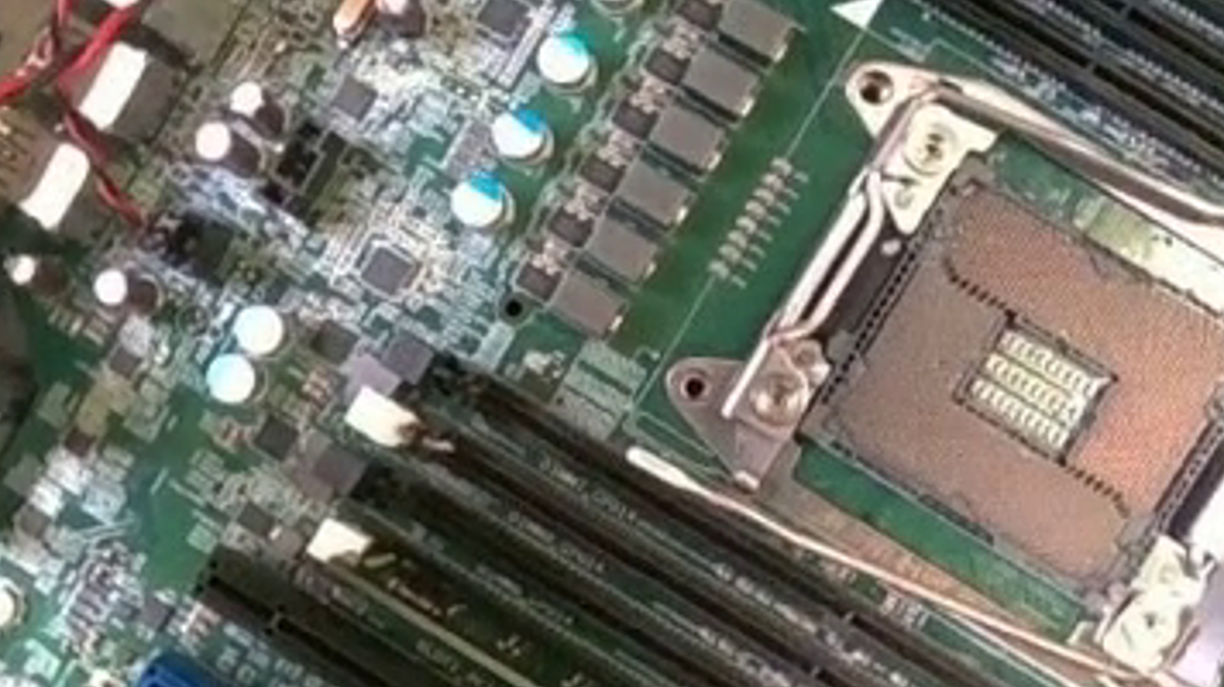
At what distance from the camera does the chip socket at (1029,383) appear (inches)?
8.6 inches
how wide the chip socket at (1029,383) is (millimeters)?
58 millimeters
